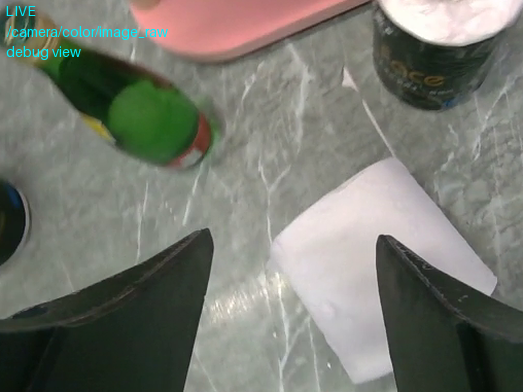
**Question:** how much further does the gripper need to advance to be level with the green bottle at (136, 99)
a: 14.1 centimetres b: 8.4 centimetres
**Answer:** a: 14.1 centimetres

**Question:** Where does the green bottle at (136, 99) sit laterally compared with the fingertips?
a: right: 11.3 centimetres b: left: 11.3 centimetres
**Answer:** b: left: 11.3 centimetres

